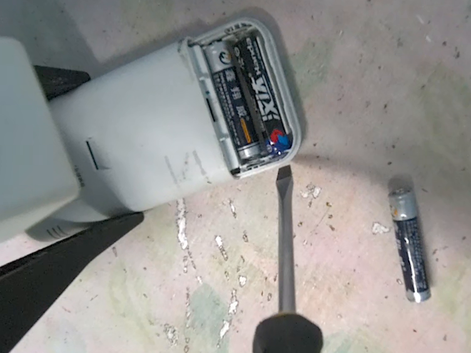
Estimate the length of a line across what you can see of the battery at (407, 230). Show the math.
True size ≈ 4.4 cm
Edge pixels: (400, 185), (418, 301)
Size in pixels = √((418 - 400)² + (301 - 185)²) = 117 px
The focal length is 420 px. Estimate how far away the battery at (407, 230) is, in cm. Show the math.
Distance from the camera = focal length · true size / size in pixels = 420 · 4.4 / 117 = 15.8 cm
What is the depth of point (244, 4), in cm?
16.9
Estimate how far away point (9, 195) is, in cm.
7.0
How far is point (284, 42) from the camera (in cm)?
16.9
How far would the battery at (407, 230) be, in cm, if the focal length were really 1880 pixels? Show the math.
Distance from the camera = focal length · true size / size in pixels = 1880 · 4.4 / 117 = 70.7 cm
